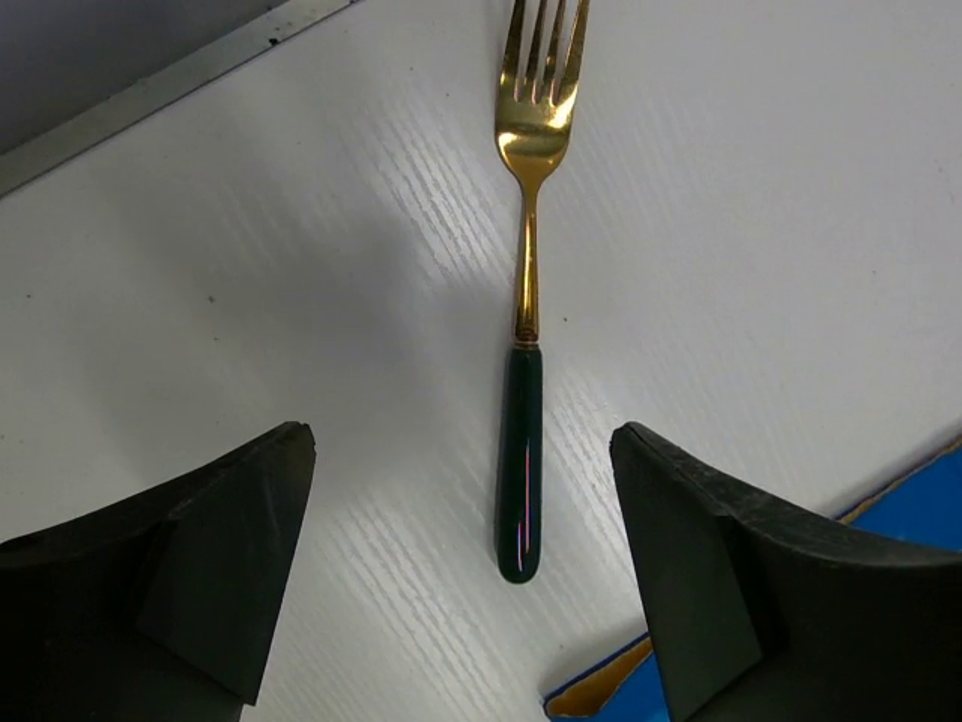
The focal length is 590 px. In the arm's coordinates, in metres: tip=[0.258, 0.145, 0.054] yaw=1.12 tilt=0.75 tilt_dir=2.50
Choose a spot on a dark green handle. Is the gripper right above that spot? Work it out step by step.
Dark green handle: pixel (520, 376)
Where the gripper would land: (444, 400)
Offset right in the picture ≈ 0.024 m
Offset up in the picture ≈ 0.007 m
Picture right, in the arm's axes = (cos(yaw), sin(yaw)) = (cos(1.12), sin(1.12)) = (0.436, 0.900)
Picture up, in the arm's axes = (-sin(yaw), cos(yaw)) = (-0.900, 0.436)
Move = offset right · picture right + offset up · picture up = 0.024 · (0.436, 0.900) + 0.007 · (-0.900, 0.436) = (0.004, 0.025) m
New position = tip + move = (0.258, 0.145) + (0.004, 0.025) = (0.262, 0.170) m
Distance to move = √(0.004² + 0.025²) = 0.025 m
Lined up (within 0.02 m)? 0.025 ≥ 0.02, so no
